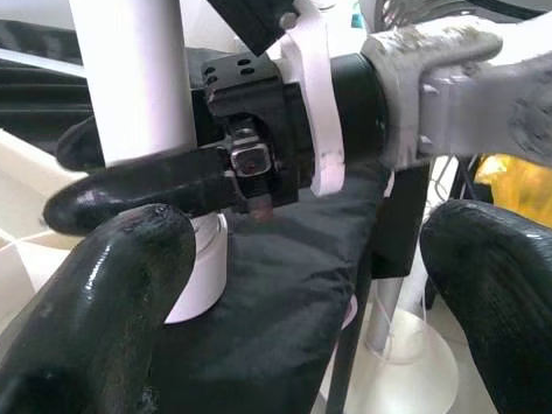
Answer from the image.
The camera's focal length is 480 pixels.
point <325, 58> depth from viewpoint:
6.6 inches
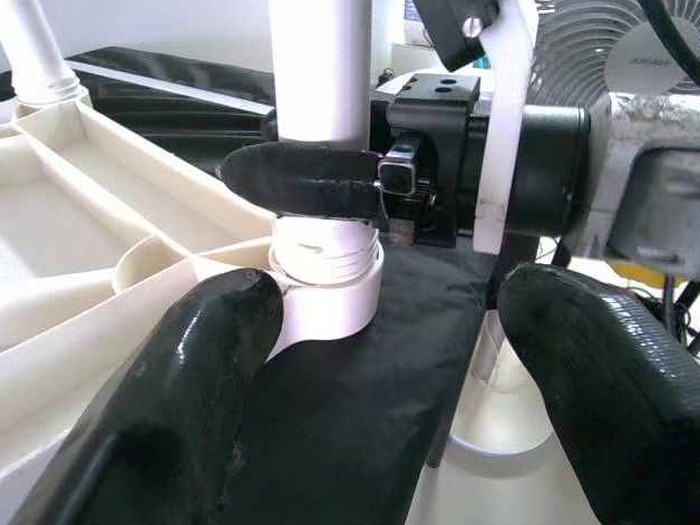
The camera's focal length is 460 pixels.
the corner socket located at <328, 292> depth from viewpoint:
8.1 inches
